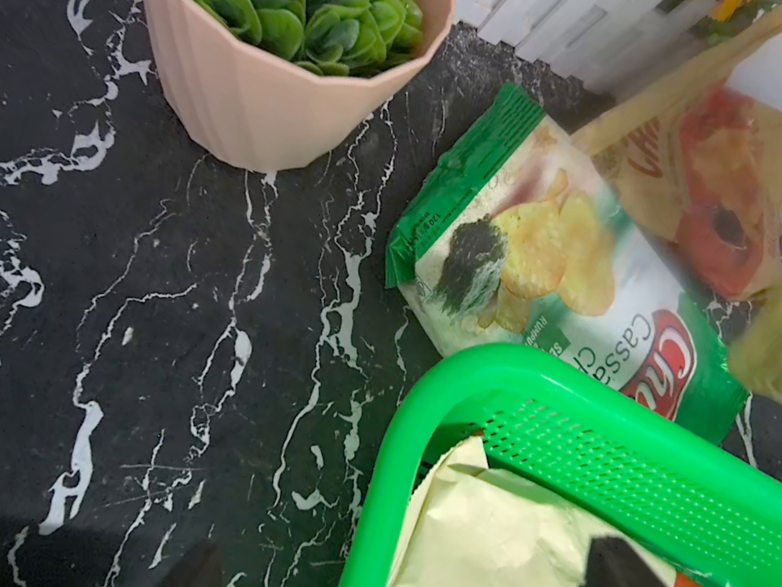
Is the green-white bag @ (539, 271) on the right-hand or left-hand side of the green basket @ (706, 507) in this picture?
left
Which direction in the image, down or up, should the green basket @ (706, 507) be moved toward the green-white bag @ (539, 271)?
up
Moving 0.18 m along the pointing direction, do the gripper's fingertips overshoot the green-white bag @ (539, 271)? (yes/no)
No.
